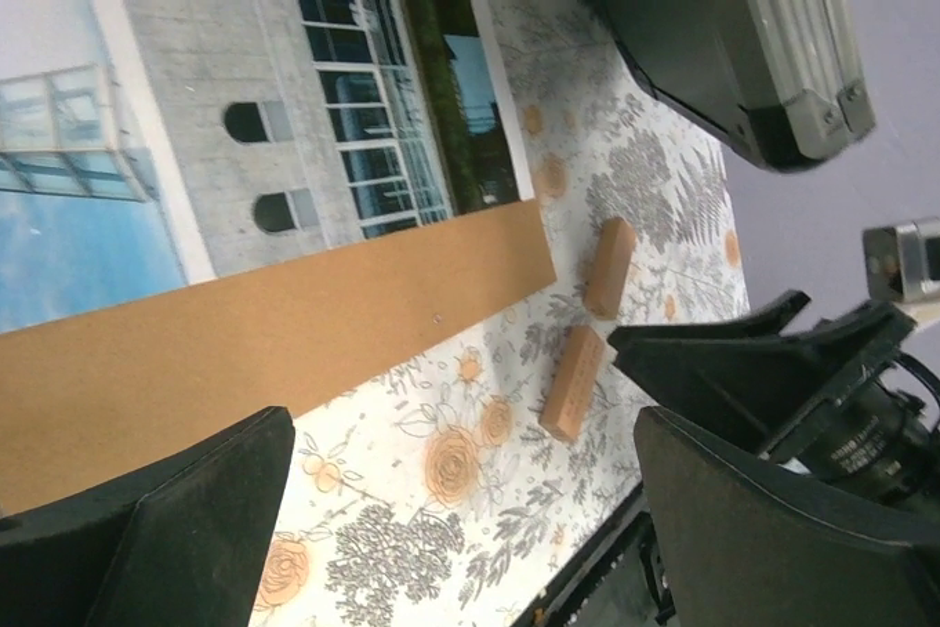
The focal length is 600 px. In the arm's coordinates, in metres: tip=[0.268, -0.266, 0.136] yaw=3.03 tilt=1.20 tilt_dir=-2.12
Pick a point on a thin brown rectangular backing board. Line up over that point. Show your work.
Thin brown rectangular backing board: at (91, 392)
Going straight down, the gripper lands at: (239, 412)
Offset right in the image ~ -0.052 m
Offset up in the image ~ 0.006 m
Image right, in the arm's axes = (cos(yaw), sin(yaw)) = (cos(3.03), sin(3.03)) = (-0.994, 0.111)
Image up, in the arm's axes = (-sin(yaw), cos(yaw)) = (-0.111, -0.994)
Move = offset right * image right + offset up * image up = -0.052 * (-0.994, 0.111) + 0.006 * (-0.111, -0.994) = (0.051, -0.012) m
Target = tip + move = (0.268, -0.266) + (0.051, -0.012) = (0.319, -0.278) m
Distance to move = sqrt(0.051**2 + (-0.012)**2) = 0.052 m
Lined up to begin with (within 0.02 m)? 0.052 >= 0.02, so no
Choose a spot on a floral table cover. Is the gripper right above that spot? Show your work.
Floral table cover: at (445, 504)
Going straight down, the gripper lands at: (239, 412)
Offset right in the image ~ 0.116 m
Offset up in the image ~ -0.047 m
Image right, in the arm's axes = (cos(yaw), sin(yaw)) = (cos(3.03), sin(3.03)) = (-0.994, 0.111)
Image up, in the arm's axes = (-sin(yaw), cos(yaw)) = (-0.111, -0.994)
Move = offset right * image right + offset up * image up = 0.116 * (-0.994, 0.111) + (-0.047) * (-0.111, -0.994) = (-0.110, 0.060) m
Target = tip + move = (0.268, -0.266) + (-0.110, 0.060) = (0.158, -0.206) m
Distance to move = sqrt((-0.110)**2 + 0.060**2) = 0.125 m
Lined up (within 0.02 m)? 0.125 >= 0.02, so no
